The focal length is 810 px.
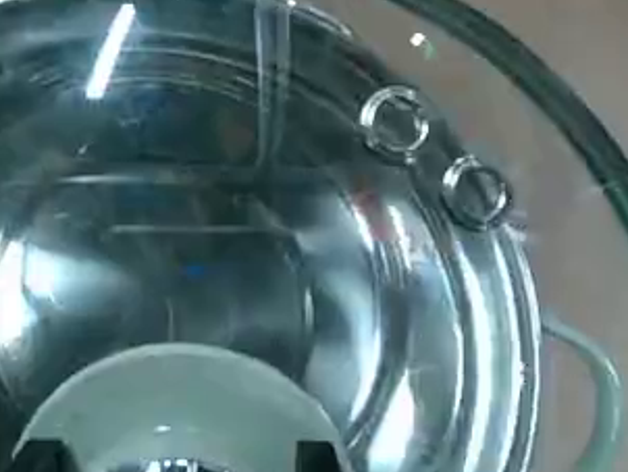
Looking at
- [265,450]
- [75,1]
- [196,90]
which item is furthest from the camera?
[196,90]

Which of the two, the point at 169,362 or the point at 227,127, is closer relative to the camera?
the point at 169,362

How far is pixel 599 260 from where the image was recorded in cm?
39.2

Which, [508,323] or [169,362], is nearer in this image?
[169,362]

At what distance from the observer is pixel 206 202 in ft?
0.78

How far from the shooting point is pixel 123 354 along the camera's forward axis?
156mm

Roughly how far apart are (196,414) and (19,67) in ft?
0.33

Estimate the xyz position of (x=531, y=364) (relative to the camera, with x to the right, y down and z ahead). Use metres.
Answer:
(0.055, 0.033, 0.214)

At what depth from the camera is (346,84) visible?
20.6 cm

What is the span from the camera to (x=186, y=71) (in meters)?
0.20

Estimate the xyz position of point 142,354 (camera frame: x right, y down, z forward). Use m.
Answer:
(-0.034, 0.023, 0.155)

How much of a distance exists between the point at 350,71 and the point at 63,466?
0.12m

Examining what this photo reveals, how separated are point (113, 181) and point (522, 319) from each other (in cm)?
11.6

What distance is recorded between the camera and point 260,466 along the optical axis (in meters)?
0.14

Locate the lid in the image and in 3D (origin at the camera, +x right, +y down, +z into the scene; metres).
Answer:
(181, 125), at (-0.036, -0.030, 0.215)

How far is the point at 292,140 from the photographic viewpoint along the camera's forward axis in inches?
8.53

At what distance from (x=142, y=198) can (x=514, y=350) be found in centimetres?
11.0

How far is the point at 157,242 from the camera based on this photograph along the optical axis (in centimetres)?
24.6
